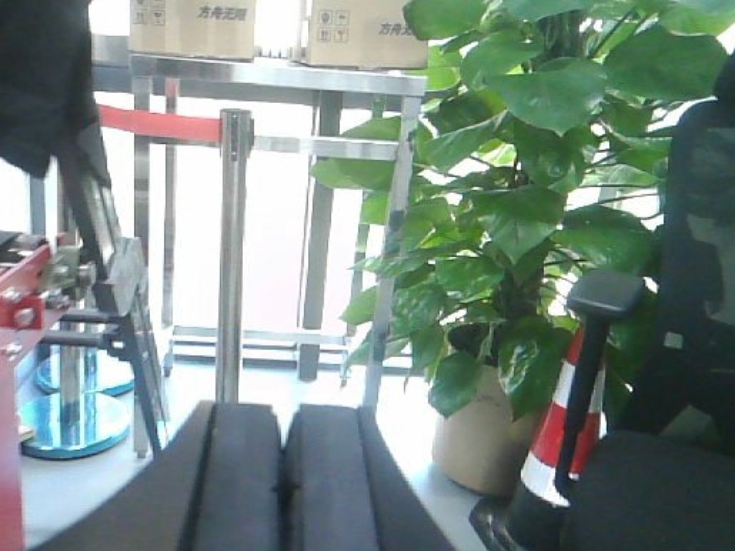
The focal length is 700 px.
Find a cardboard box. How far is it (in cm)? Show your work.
Location: (173, 22)
Edges: (132, 24), (254, 24)
Size in the image = 254 - 132 = 122 px
Real size ≈ 25.2 cm
Distance = focal length · real size / size in the image = 700 · 25.2 / 122 = 144.6 cm
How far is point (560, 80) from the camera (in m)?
1.24
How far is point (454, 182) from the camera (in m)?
1.58
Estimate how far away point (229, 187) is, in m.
1.48
